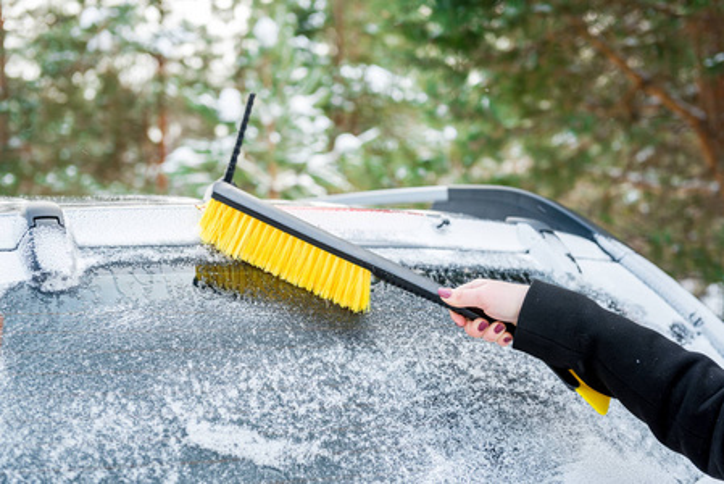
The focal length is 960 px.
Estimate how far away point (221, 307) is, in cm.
116.3
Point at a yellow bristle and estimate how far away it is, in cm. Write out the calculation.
Pixel: (286, 255)
Endpoints: (202, 216), (368, 296)
Apparent span = √((368 − 202)² + (296 − 216)²) = 184 px
Real span ≈ 24.5 cm
Depth = focal length × real span ÷ apparent span = 960 × 24.5 ÷ 184 = 127.8 cm
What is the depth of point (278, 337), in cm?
114.5
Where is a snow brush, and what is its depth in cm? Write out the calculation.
Pixel: (320, 255)
Endpoints: (210, 200), (607, 400)
Apparent span = √((607 − 210)² + (400 − 200)²) = 445 px
Real span ≈ 59.0 cm
Depth = focal length × real span ÷ apparent span = 960 × 59.0 ÷ 445 = 127.3 cm
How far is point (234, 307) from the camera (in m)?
1.167
